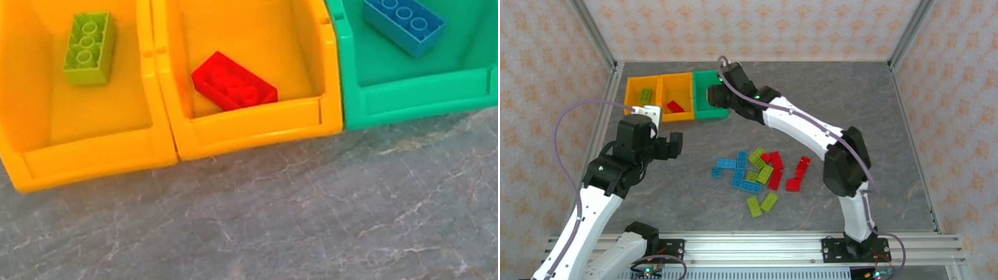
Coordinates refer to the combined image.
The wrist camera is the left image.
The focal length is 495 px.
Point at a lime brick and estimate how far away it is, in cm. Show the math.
Position in the image: (91, 48)
Edges: (68, 44), (113, 52)
Size in pixels = √((113 - 68)² + (52 - 44)²) = 46 px
Physical size ≈ 3.6 cm
Distance from the camera = focal length · physical size / size in pixels = 495 · 3.6 / 46 = 38.7 cm
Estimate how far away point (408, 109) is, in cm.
35.2
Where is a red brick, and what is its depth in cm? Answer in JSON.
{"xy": [233, 82], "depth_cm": 38.8}
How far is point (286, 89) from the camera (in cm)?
40.4
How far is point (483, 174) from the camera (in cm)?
36.3
